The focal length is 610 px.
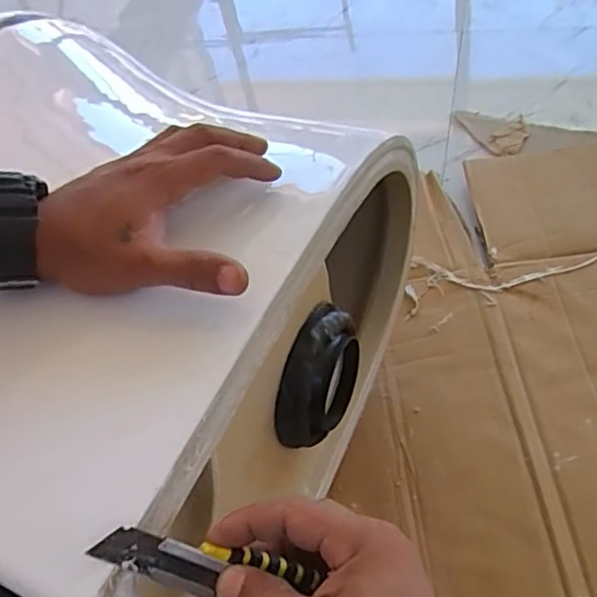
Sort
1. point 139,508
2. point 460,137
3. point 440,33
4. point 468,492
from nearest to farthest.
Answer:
point 139,508, point 468,492, point 460,137, point 440,33

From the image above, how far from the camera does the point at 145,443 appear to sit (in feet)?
1.02

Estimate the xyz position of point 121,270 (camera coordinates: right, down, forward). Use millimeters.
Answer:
(-100, -15, 350)

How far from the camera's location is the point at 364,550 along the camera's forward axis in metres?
0.26

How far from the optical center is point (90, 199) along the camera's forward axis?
0.36 m

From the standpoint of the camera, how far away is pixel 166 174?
0.36 m

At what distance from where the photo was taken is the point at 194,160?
0.38 meters

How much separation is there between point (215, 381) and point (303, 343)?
12.3 cm

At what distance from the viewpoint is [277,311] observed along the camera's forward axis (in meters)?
0.36

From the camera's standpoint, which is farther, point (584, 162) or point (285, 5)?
point (285, 5)

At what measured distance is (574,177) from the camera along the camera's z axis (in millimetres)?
753

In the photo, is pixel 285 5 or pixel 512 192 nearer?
pixel 512 192

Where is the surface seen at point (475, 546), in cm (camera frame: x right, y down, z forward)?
(15.6, 21.8, 52.8)

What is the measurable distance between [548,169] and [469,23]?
405mm

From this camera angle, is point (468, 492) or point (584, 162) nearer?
point (468, 492)

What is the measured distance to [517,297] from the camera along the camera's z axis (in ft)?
2.22

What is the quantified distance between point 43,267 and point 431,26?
0.91m

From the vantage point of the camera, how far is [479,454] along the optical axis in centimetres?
57.4

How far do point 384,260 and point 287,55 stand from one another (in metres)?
0.65

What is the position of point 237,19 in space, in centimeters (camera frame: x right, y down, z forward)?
(-11.8, -53.8, 119.9)

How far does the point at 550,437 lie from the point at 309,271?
0.33 meters

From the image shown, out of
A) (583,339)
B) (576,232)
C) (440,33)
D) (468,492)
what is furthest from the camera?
(440,33)

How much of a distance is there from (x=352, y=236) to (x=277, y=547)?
32.8cm
